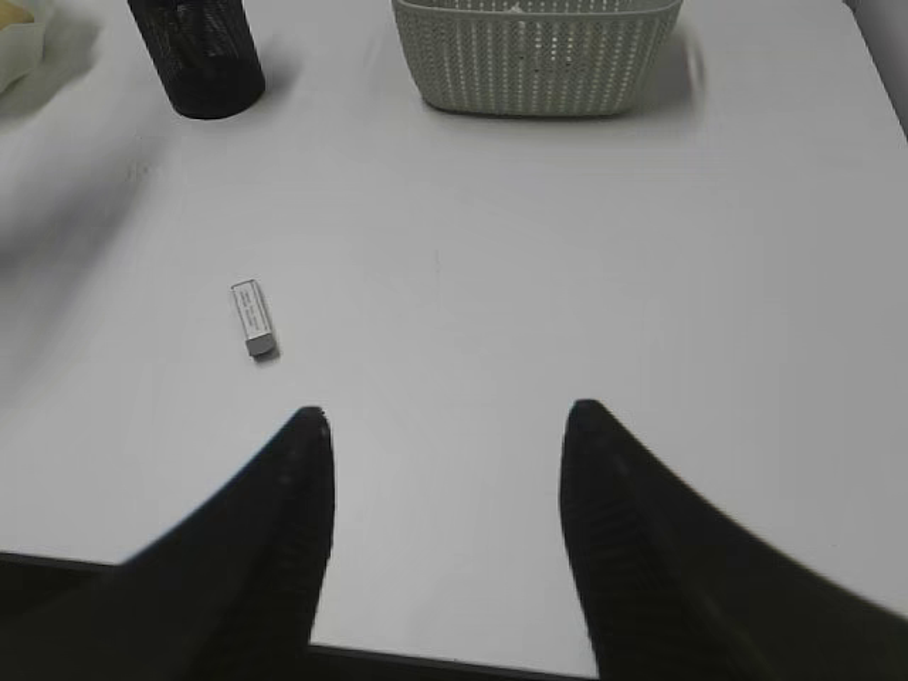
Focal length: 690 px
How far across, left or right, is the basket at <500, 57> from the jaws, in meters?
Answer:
0.041 meters to the right, roughly.
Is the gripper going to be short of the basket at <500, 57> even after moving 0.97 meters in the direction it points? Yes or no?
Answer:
no
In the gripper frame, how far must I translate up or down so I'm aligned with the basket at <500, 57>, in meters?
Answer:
Estimate: 0.037 meters up.
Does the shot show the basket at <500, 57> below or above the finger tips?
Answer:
In the shot, the basket at <500, 57> is above the finger tips.
